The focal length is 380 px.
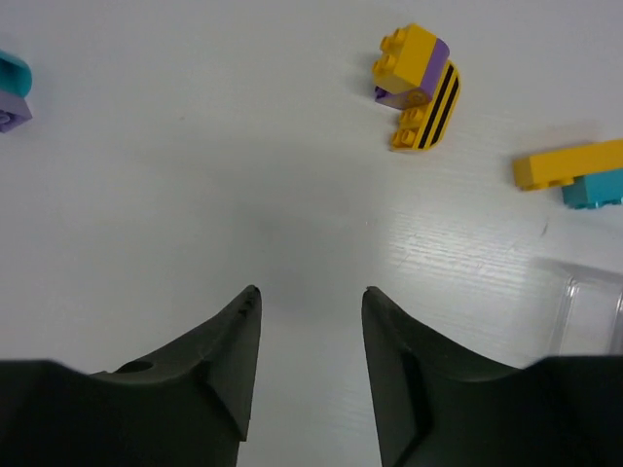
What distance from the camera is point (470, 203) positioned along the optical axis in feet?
0.939

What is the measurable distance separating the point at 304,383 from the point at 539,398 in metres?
0.292

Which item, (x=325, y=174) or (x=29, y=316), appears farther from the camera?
(x=29, y=316)

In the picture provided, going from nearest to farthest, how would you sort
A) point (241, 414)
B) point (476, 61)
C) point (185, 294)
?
point (241, 414), point (476, 61), point (185, 294)

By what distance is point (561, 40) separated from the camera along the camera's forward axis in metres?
0.273

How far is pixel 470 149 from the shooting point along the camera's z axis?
0.284 metres

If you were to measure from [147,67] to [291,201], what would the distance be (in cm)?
16.3

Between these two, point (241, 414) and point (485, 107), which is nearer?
point (241, 414)

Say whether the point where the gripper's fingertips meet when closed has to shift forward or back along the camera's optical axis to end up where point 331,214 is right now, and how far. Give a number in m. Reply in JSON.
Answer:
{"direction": "forward", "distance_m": 0.151}

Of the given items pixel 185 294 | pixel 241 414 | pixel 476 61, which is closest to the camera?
pixel 241 414

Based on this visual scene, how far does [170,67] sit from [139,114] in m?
0.046

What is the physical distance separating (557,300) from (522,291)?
26mm

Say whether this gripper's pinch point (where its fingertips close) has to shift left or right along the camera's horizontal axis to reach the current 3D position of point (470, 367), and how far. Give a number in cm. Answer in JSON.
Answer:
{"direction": "right", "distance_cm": 3.1}

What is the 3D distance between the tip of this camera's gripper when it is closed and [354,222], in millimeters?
156

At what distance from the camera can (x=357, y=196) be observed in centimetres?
29.6

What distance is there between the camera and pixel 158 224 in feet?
1.040

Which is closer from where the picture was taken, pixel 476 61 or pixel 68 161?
pixel 476 61

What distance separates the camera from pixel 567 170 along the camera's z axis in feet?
0.815

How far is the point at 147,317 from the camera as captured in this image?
1.057ft

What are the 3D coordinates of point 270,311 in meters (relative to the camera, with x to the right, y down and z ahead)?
(-0.037, 0.061, 0.309)

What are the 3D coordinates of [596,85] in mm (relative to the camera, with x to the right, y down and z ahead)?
(201, -109, 272)

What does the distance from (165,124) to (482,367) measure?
308 mm

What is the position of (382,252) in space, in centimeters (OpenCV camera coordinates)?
(5.1, 1.3, 29.6)

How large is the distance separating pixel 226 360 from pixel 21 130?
359 mm

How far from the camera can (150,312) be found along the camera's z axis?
0.322 meters

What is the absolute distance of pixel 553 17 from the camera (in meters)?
0.273

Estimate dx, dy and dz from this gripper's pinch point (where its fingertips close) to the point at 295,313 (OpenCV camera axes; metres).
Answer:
(-0.015, 0.039, 0.158)
